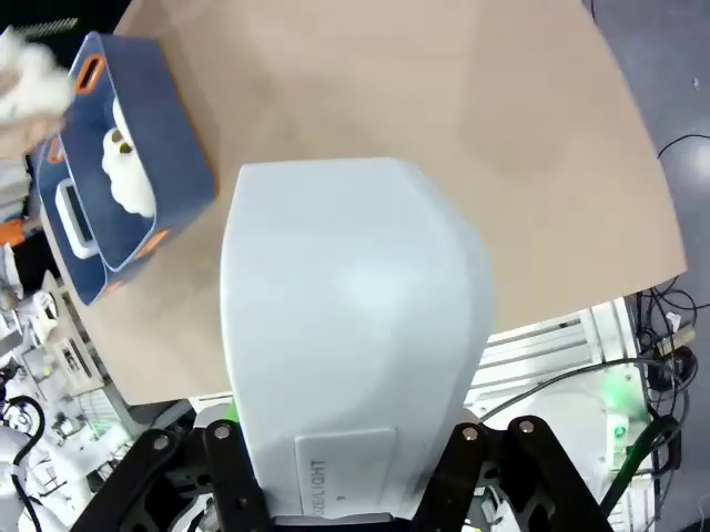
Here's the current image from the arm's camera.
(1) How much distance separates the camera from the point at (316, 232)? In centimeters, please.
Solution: 6.7 cm
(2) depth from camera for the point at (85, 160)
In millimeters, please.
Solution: 493 mm
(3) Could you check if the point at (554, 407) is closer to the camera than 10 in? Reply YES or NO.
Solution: NO
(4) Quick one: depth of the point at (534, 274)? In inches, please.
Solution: 12.2 in
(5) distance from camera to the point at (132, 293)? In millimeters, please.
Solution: 661 mm
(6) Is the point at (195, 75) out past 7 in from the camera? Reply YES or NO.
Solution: YES
